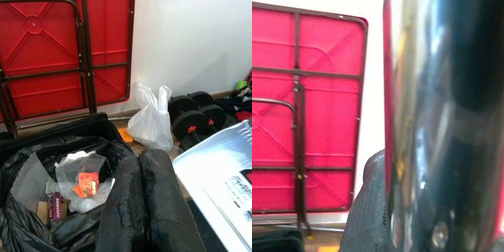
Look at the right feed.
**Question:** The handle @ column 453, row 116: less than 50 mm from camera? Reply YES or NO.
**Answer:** NO

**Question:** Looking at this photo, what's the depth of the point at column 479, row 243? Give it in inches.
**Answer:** 3.1

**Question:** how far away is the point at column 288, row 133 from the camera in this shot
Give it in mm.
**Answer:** 971

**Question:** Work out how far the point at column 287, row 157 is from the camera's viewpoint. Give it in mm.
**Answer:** 1000

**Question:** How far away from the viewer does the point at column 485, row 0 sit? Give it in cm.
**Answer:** 5.9

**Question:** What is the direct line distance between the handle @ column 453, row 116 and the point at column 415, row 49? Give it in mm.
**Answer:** 22

